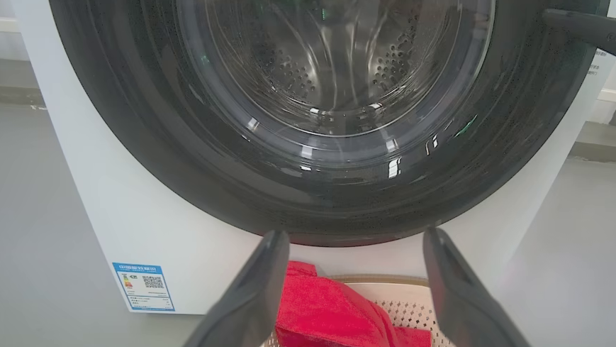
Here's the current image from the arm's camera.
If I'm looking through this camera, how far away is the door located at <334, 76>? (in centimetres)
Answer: 40.9 cm.
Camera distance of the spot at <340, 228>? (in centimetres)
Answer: 42.4 cm.
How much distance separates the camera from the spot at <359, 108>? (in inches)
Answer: 16.7 in.
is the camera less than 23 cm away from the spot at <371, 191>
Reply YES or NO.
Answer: NO.
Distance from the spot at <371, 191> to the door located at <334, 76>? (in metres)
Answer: 0.140 m.
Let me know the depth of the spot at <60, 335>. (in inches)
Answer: 22.7 in.
